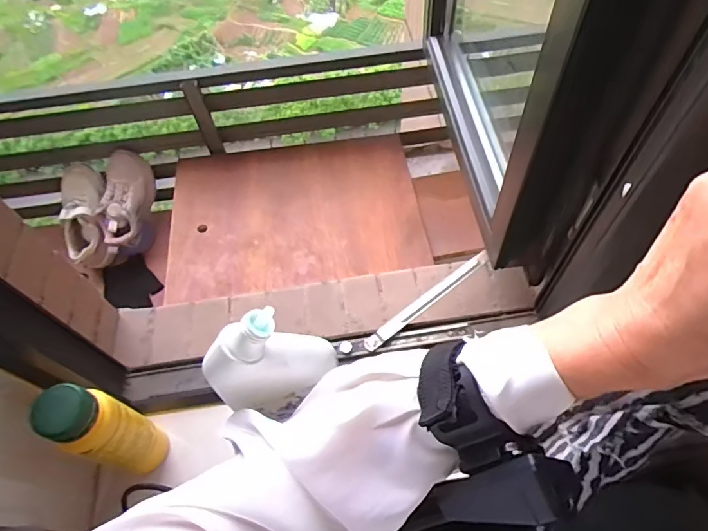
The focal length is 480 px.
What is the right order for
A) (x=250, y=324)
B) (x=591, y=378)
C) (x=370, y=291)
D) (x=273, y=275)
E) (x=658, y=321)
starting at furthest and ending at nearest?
(x=273, y=275) → (x=370, y=291) → (x=250, y=324) → (x=591, y=378) → (x=658, y=321)

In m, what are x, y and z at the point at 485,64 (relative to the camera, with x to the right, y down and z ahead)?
(0.196, -0.299, 0.713)

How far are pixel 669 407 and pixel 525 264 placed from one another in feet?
1.092

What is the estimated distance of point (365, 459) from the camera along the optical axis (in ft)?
0.885

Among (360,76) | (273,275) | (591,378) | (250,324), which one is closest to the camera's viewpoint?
(591,378)

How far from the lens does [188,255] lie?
0.868m

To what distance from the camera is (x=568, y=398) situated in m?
0.232

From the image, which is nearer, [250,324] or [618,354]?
[618,354]

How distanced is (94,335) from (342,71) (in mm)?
851

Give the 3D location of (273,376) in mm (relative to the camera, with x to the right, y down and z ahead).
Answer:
(-58, 80, 348)

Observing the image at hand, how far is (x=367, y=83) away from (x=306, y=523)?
109.7cm

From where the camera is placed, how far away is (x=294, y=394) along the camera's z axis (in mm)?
376

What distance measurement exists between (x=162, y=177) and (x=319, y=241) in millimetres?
419

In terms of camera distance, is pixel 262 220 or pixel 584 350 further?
pixel 262 220

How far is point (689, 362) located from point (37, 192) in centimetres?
117.4

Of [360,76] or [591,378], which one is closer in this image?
[591,378]

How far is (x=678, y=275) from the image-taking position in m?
0.193

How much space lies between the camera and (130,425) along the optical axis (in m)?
0.413

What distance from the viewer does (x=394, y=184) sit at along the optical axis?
3.133ft

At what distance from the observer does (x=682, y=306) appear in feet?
0.623

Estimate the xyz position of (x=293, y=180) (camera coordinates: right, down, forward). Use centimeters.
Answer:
(-12.2, -17.0, 96.3)

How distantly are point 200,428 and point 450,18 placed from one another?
0.654m

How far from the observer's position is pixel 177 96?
870 millimetres
